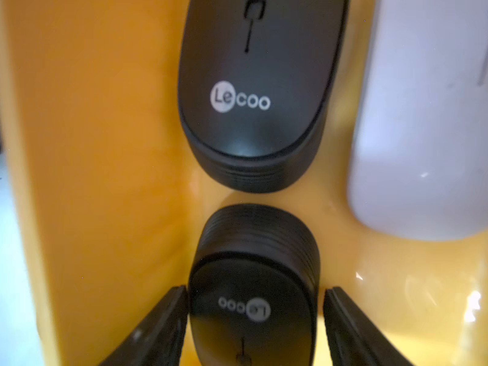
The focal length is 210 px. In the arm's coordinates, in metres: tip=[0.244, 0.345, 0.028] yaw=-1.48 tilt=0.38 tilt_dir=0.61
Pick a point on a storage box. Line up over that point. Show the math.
Storage box: pixel (104, 159)
Going straight down, the gripper lands at: (262, 299)
Offset right in the picture: about -0.049 m
Offset up in the picture: about 0.061 m
Picture right, in the arm's axes = (cos(yaw), sin(yaw)) = (cos(-1.48), sin(-1.48)) = (0.091, -0.996)
Picture up, in the arm's axes = (-sin(yaw), cos(yaw)) = (0.996, 0.091)
Move = offset right * picture right + offset up * picture up = -0.049 * (0.091, -0.996) + 0.061 * (0.996, 0.091) = (0.056, 0.054) m
Goal = tip + move = (0.244, 0.345) + (0.056, 0.054) = (0.300, 0.399) m
Distance to move = sqrt(0.056^2 + 0.054^2) = 0.078 m
Lined up before moving (within 0.02 m)? 0.078 >= 0.02, so no
